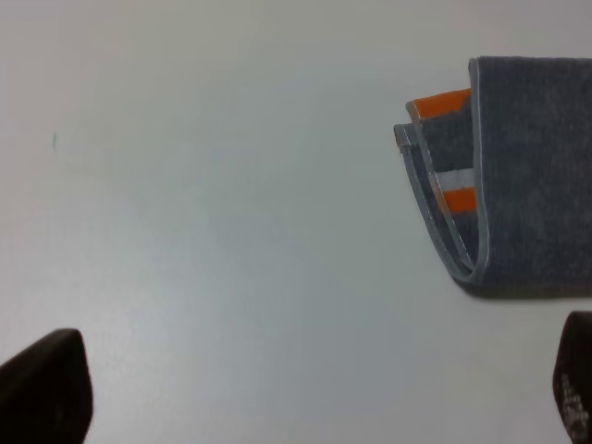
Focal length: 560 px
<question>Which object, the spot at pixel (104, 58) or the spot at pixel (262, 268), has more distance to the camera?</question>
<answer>spot at pixel (104, 58)</answer>
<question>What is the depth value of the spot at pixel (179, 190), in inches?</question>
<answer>14.9</answer>
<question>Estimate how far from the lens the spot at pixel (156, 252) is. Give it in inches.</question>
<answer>14.2</answer>
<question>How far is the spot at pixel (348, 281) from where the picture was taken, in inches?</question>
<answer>13.9</answer>
